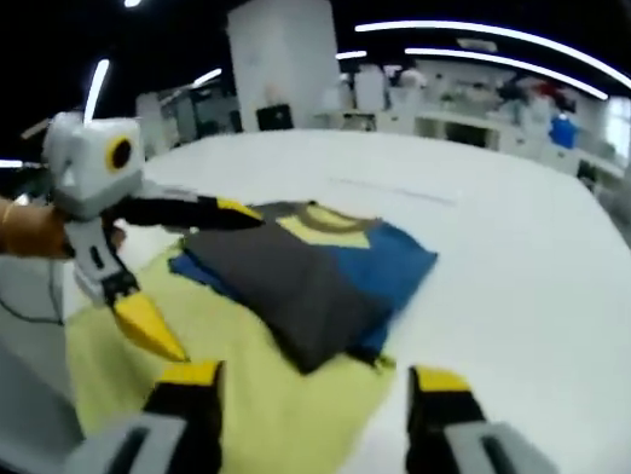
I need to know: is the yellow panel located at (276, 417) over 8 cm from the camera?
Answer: Yes.
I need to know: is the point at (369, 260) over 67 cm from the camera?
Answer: No.
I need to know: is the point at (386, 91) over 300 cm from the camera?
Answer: No.
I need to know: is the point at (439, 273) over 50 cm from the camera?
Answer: No.
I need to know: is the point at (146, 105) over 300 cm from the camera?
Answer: Yes.
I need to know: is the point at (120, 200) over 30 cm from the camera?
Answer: No.
